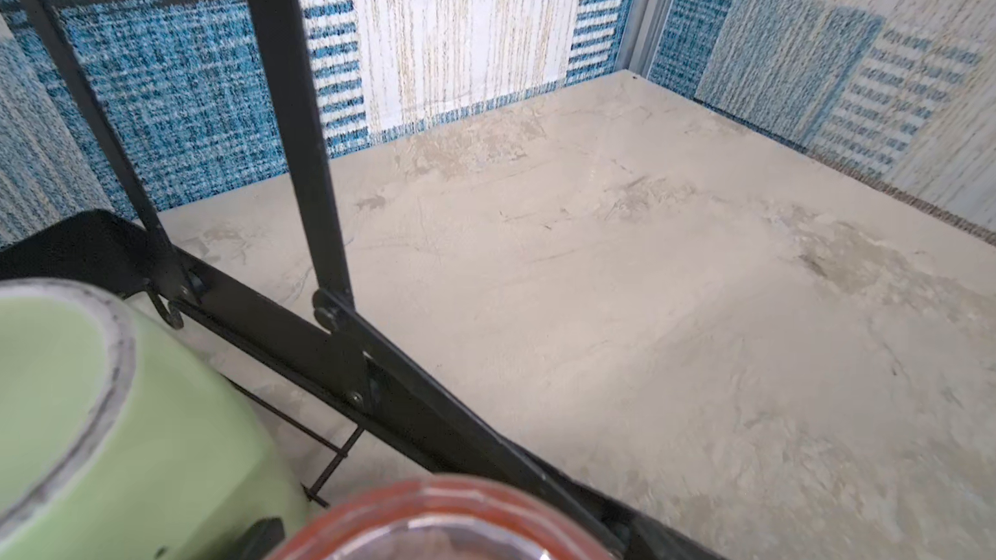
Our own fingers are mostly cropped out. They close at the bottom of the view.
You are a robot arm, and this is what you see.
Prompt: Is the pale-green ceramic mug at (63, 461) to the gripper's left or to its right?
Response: left

